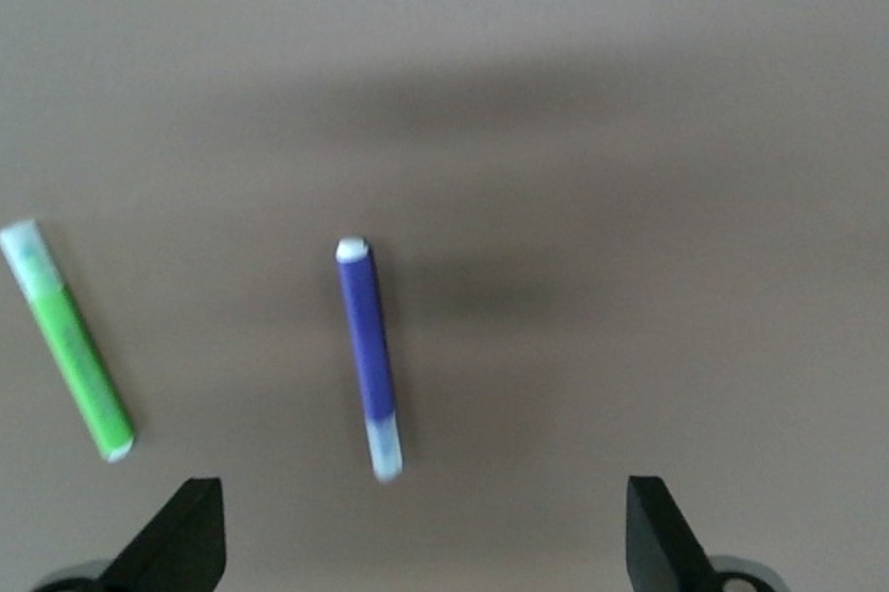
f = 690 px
If this photo were flipped top-to-bottom, would the green pen at [23, 244] appear to the right or left of the purple pen at [355, 261]?

left

Scanning the photo from its right edge to its left, does the centre come after or before the green pen at [23, 244]?

before

